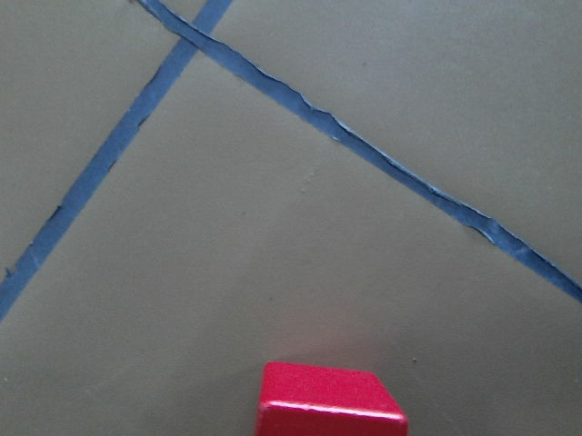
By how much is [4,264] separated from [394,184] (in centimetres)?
17.7

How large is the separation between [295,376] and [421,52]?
156mm

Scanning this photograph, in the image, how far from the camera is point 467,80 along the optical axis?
19.8cm

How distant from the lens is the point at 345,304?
0.617 ft

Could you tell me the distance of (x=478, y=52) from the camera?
19.9cm

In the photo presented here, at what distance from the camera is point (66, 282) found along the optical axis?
186 mm

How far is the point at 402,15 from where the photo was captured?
199mm

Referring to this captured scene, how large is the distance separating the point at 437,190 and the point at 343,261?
54 mm

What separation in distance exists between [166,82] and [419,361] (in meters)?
0.17

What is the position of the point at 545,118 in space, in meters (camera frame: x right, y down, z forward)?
(0.118, -0.048, 0.197)

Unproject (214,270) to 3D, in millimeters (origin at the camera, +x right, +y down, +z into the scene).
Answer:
(-34, 22, 188)

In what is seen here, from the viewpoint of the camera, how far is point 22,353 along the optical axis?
0.600ft

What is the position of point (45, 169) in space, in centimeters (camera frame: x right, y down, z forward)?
(-11.0, -2.3, 18.9)

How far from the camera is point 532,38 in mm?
200

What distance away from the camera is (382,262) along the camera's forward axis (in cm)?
19.0

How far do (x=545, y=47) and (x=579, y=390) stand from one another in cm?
15.9

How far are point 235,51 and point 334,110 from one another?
0.174ft

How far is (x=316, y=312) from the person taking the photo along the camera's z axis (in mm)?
187
